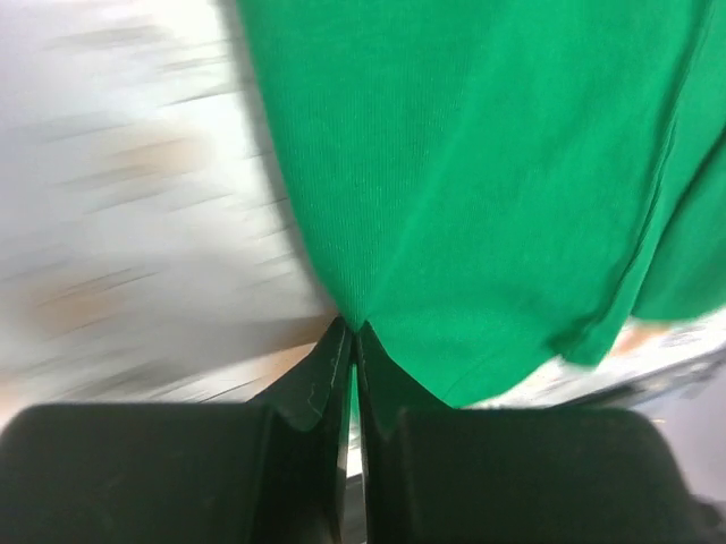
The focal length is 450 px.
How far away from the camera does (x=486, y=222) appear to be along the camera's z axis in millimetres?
147

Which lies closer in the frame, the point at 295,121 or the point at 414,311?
the point at 295,121

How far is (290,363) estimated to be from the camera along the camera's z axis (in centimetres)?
15.1

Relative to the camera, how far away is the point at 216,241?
10.7cm

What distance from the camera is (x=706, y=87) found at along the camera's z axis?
15.5cm

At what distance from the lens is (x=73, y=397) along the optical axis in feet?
0.390

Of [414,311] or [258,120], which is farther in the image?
[414,311]

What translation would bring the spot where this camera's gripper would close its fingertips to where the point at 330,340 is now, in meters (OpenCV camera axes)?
(-0.005, -0.001, -0.029)

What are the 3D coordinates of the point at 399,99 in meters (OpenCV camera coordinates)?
(0.011, -0.042, 0.104)

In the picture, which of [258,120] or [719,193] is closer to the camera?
[258,120]

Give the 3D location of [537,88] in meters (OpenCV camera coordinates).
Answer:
(0.051, -0.052, 0.123)

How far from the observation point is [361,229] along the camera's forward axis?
0.123m

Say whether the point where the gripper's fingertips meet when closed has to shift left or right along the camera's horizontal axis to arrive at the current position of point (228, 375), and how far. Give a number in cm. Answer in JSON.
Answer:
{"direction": "left", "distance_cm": 3.9}

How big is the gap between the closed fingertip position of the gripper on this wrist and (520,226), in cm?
7.0

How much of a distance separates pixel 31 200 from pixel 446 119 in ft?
0.306

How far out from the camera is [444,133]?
0.115 m

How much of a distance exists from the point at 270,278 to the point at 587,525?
103 millimetres

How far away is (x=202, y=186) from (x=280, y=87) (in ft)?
0.088

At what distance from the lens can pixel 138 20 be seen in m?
0.073

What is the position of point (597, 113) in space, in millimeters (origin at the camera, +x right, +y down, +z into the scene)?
(78, -52, 141)

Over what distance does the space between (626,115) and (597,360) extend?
17.4 centimetres

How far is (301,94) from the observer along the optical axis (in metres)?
0.093

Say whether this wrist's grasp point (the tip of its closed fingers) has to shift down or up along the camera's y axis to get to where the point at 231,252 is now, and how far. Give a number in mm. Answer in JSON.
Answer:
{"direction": "up", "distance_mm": 24}

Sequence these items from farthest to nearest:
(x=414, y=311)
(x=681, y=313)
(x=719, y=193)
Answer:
(x=681, y=313) > (x=719, y=193) > (x=414, y=311)

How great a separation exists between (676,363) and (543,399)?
0.205 m

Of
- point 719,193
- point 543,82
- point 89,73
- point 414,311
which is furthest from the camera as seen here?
point 719,193

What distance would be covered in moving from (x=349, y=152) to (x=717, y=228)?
230 millimetres
